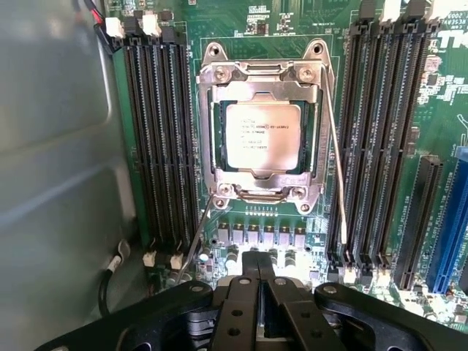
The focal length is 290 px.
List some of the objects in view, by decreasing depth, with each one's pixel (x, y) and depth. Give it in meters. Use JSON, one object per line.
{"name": "black RAM slot", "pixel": [174, 180], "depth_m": 0.193}
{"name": "black RAM slot", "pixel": [143, 153], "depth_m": 0.188}
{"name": "black cable", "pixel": [103, 308], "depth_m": 0.176}
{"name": "black RAM slot", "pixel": [186, 121], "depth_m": 0.176}
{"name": "black RAM slot", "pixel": [151, 104], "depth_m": 0.176}
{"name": "black RAM slot", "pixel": [357, 191], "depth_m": 0.174}
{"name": "black expansion slot", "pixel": [158, 81], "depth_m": 0.171}
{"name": "blue expansion slot", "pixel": [450, 238], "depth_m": 0.169}
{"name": "black RAM slot", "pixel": [353, 159], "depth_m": 0.168}
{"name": "black RAM slot", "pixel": [386, 162], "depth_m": 0.165}
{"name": "silver CPU processor", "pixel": [265, 124], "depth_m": 0.164}
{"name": "metal CPU socket bracket", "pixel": [219, 79], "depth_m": 0.160}
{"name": "black RAM slot", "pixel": [374, 127], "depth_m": 0.160}
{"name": "black RAM slot", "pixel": [430, 169], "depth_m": 0.158}
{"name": "green motherboard", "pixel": [259, 30], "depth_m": 0.154}
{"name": "black RAM slot", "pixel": [354, 52], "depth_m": 0.147}
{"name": "black RAM slot", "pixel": [390, 44], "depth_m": 0.143}
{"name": "black RAM slot", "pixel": [416, 44], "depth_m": 0.141}

